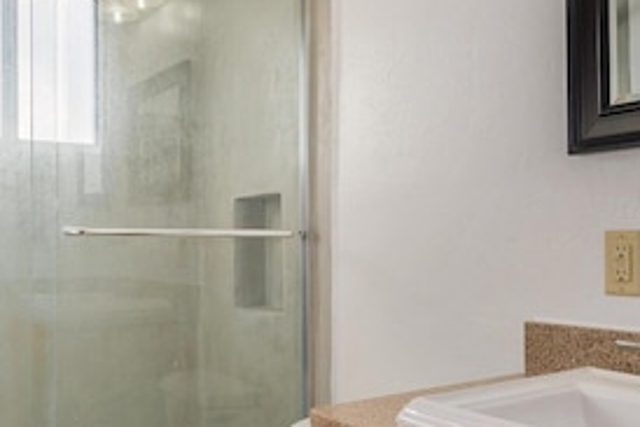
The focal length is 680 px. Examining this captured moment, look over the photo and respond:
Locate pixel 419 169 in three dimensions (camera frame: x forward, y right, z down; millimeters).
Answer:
(1743, 254, -111)

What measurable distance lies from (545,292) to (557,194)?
204 mm

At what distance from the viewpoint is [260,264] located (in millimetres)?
2244

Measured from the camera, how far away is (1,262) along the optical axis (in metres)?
1.89

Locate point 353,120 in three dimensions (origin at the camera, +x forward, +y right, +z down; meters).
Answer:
(2.00, 0.10, -0.27)

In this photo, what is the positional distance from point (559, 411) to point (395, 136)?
36.2 inches

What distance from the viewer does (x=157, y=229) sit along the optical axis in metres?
2.08

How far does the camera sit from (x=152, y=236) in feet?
6.88

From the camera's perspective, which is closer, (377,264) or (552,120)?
(552,120)

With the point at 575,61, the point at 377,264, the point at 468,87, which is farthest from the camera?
the point at 377,264

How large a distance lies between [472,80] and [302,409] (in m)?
1.21

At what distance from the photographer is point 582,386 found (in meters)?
1.15

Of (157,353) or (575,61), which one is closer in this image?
(575,61)

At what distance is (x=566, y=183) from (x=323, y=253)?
3.08ft

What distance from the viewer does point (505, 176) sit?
1.50 m

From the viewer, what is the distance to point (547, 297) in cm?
139

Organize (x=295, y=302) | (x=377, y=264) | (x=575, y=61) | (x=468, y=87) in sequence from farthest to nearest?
(x=295, y=302) → (x=377, y=264) → (x=468, y=87) → (x=575, y=61)

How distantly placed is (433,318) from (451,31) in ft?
2.30

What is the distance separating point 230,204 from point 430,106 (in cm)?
80

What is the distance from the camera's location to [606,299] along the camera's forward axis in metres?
1.28

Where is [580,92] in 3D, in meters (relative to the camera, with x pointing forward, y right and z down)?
(1.32, 0.50, -0.23)

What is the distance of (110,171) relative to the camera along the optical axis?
6.54 feet

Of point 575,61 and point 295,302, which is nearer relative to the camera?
point 575,61
